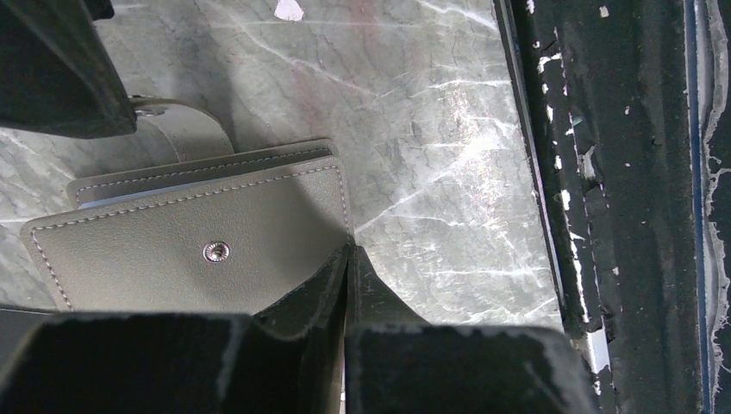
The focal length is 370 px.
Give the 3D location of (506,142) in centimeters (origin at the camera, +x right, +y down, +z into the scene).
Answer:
(6.0, -2.8, 15.7)

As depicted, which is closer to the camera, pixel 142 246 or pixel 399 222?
pixel 142 246

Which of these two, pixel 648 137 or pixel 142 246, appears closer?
pixel 142 246

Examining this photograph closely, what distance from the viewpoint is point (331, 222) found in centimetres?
14.5

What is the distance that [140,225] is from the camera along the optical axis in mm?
123

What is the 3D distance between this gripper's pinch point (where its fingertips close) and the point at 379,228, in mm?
21

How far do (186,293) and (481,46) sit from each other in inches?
5.70

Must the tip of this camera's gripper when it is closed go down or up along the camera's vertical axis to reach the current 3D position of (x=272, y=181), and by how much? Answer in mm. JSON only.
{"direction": "up", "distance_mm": 27}

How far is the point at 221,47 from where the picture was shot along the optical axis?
0.134 meters

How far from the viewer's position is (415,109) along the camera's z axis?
14.8 centimetres

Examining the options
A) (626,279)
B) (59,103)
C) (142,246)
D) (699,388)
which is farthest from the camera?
(699,388)

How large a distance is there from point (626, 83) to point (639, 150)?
0.102ft

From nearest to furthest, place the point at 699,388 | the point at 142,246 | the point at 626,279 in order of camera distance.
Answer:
the point at 142,246, the point at 626,279, the point at 699,388

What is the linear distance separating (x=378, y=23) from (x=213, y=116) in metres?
0.071

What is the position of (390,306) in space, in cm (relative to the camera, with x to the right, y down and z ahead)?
(0.6, 2.2, 8.5)

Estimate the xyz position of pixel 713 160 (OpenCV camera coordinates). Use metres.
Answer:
(0.155, -0.021, 0.163)

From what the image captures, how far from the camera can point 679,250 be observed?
7.19 inches

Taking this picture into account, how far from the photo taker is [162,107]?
5.31 inches

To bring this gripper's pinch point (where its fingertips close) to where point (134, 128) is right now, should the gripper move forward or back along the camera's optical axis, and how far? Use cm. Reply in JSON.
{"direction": "back", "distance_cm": 5.6}

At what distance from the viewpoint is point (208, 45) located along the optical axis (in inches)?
5.25

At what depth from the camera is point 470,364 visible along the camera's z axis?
31 mm

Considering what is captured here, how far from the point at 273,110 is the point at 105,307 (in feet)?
0.302

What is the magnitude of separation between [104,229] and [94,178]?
3.5 cm

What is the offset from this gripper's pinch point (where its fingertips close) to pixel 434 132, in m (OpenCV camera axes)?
(0.035, -0.049, 0.003)

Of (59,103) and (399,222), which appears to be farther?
(399,222)

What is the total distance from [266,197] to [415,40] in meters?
0.081

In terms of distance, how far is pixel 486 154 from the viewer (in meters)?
0.157
